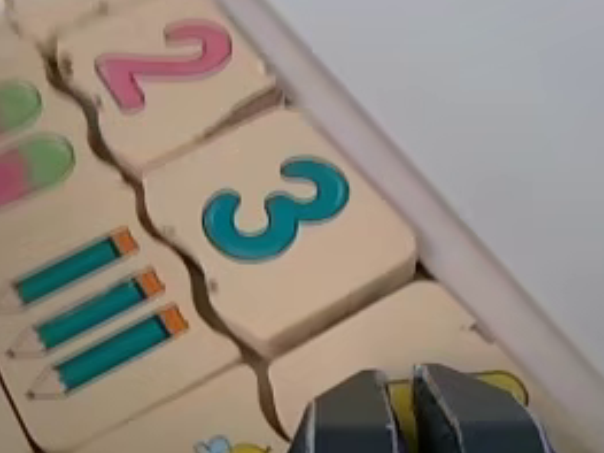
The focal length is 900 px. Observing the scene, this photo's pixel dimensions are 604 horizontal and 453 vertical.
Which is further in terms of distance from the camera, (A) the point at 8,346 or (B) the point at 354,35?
(B) the point at 354,35

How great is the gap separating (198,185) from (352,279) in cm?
2.9

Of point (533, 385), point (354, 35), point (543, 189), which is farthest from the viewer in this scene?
point (354, 35)

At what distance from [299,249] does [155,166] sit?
28 millimetres

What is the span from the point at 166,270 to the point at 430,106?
0.163ft

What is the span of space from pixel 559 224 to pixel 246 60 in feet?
0.19

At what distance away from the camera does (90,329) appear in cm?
11.9

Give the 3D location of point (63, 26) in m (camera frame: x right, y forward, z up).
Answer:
(-0.041, 0.161, 0.034)

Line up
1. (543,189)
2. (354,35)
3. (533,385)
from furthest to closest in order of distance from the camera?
(354,35)
(543,189)
(533,385)

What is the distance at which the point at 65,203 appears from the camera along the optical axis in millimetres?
135

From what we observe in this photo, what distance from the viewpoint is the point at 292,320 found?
0.386ft

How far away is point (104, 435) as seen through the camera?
0.11 m

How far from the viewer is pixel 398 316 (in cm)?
11.7

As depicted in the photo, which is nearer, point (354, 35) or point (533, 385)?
point (533, 385)

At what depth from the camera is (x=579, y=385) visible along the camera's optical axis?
11.0 centimetres

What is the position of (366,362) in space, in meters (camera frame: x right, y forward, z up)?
(0.008, 0.112, -0.017)

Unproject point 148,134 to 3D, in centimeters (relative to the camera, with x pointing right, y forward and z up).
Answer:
(-2.4, 14.2, 1.4)

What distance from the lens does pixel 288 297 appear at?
0.393ft

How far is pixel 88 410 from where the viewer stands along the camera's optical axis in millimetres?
112

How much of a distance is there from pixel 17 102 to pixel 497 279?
8.2 centimetres

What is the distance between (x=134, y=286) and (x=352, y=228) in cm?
3.1

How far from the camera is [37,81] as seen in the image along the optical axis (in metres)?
0.15
